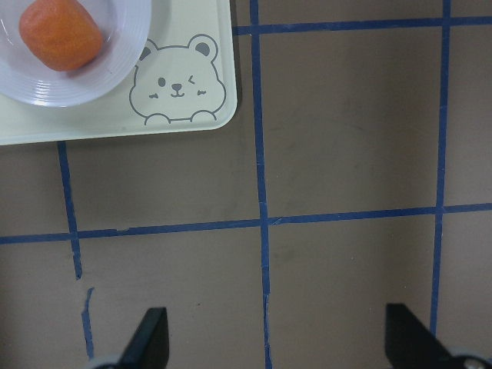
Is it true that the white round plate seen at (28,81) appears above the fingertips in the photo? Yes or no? yes
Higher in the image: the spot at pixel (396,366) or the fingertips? the fingertips
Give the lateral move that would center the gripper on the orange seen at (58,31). left: 19.9 centimetres
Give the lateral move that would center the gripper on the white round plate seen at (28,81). left: 27.0 centimetres
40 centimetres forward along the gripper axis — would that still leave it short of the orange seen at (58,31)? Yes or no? no
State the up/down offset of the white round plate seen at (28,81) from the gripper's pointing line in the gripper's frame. up: 15.0 centimetres
